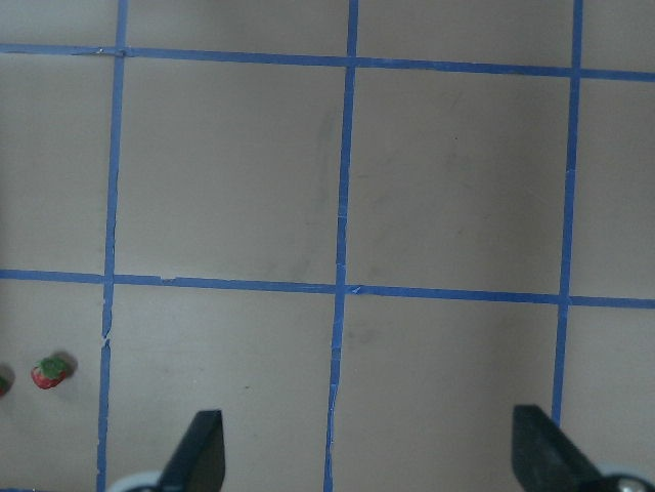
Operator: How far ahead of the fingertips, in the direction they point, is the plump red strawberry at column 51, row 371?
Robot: 12.1 in
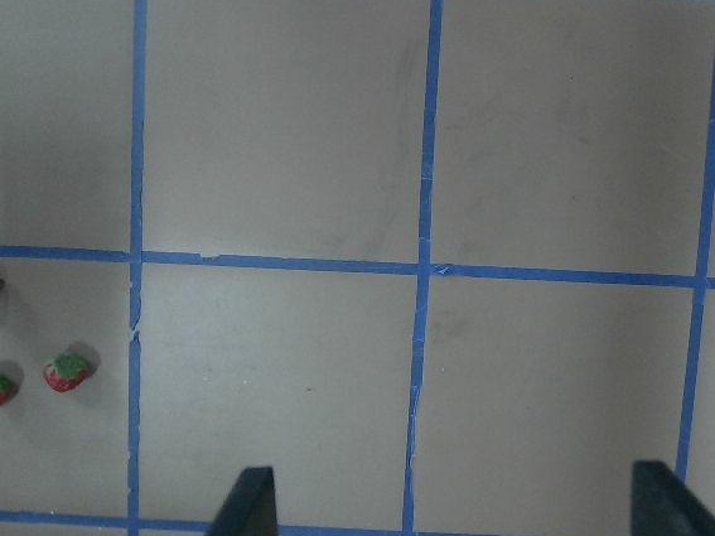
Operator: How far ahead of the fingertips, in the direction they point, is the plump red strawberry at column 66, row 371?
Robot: 12.2 in
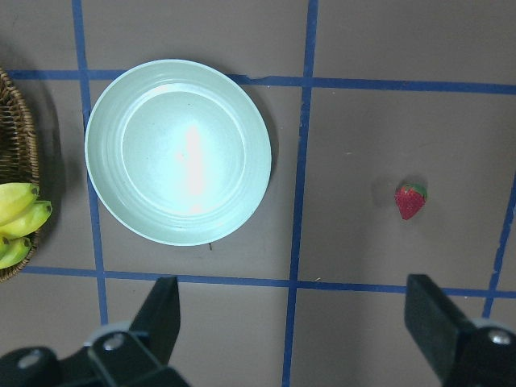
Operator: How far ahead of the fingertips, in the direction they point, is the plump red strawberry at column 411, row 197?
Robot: 9.6 in
